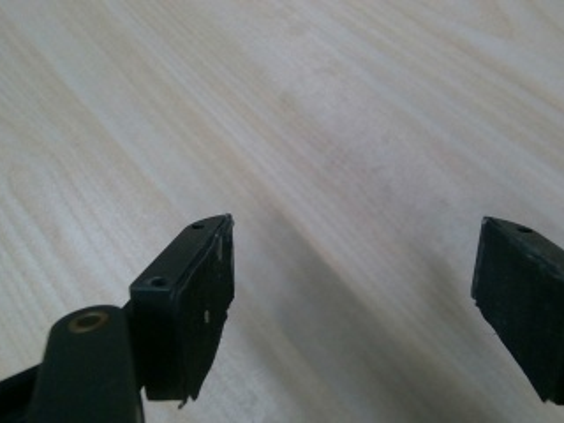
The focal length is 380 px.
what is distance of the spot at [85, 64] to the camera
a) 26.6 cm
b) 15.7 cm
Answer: b) 15.7 cm
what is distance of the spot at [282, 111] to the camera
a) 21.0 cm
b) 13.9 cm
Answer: b) 13.9 cm
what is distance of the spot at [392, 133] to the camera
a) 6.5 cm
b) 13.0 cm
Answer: b) 13.0 cm
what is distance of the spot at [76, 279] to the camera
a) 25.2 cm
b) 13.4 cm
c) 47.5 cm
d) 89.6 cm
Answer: b) 13.4 cm
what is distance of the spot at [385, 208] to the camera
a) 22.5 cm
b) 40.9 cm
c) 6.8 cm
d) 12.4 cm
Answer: d) 12.4 cm
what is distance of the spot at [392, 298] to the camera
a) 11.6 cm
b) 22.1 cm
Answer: a) 11.6 cm
